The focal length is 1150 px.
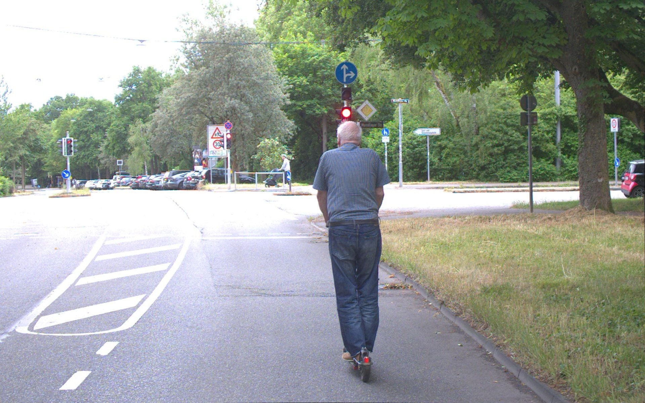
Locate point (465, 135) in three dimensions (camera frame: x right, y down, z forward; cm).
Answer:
(791, -333, 6283)

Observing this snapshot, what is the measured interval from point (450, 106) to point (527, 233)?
4411cm

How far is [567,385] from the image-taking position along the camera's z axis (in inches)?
305

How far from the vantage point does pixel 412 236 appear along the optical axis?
67.1 feet

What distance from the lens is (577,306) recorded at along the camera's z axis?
1053 centimetres

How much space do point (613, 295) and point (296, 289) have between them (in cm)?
502

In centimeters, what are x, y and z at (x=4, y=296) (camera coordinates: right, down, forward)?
(-388, 121, 1416)

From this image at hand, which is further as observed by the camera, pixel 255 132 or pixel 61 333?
pixel 255 132

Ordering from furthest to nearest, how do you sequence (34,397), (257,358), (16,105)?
(16,105) > (257,358) > (34,397)

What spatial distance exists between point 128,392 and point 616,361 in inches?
133

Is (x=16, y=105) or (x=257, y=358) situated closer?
(x=257, y=358)

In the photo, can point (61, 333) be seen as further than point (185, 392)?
Yes

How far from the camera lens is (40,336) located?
10735 mm

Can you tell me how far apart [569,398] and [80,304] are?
7206 millimetres

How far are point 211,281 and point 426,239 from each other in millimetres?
4927

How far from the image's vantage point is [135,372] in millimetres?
8783

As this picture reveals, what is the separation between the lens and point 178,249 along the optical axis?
73.4 ft

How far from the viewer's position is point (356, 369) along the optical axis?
8.39 meters

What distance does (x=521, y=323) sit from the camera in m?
9.59

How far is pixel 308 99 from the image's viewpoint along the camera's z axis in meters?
79.6

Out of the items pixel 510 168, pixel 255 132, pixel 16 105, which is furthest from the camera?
pixel 16 105

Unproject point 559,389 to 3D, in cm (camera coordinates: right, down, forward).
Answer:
(162, 129, 779)

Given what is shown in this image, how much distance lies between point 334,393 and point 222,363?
4.85 feet
